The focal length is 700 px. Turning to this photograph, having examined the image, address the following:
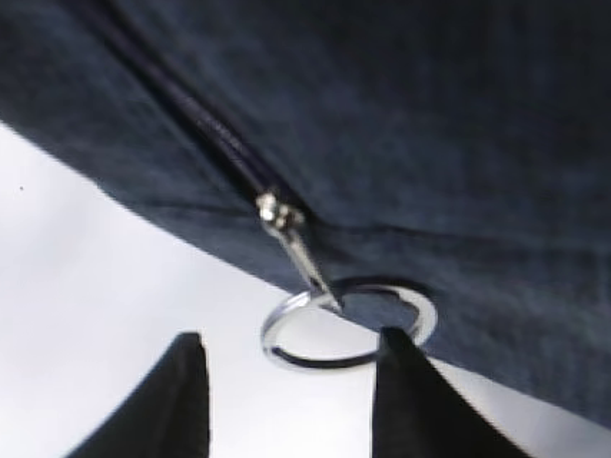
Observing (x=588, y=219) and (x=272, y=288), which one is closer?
(x=588, y=219)

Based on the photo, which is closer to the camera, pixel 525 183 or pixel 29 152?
pixel 525 183

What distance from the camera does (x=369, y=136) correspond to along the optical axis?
62mm

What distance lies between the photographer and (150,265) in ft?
0.777

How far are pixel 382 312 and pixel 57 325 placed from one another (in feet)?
0.531

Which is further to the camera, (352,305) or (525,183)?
(352,305)

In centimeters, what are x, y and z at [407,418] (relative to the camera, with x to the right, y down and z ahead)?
(1.3, 2.4, 8.9)

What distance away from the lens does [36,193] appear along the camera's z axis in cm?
28.1

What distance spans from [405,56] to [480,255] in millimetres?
42

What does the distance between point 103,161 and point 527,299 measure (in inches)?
2.39

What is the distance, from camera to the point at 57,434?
0.230m

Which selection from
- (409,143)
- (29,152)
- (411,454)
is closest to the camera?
(409,143)

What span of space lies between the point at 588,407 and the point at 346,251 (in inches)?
2.37

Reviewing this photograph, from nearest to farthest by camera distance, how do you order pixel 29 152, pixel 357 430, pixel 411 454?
pixel 411 454 → pixel 357 430 → pixel 29 152

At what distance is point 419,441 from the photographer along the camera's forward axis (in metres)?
0.084

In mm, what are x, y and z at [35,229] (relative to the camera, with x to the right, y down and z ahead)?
(-106, 0, 273)

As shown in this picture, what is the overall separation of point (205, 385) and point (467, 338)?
0.047 metres

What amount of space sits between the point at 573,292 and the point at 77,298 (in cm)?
19.7

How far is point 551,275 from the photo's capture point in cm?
8.6

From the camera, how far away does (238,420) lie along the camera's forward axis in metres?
0.200

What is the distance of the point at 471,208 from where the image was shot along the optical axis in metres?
0.069

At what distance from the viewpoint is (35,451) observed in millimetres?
232

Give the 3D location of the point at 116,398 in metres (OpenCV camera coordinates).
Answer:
(-0.060, 0.054, 0.222)
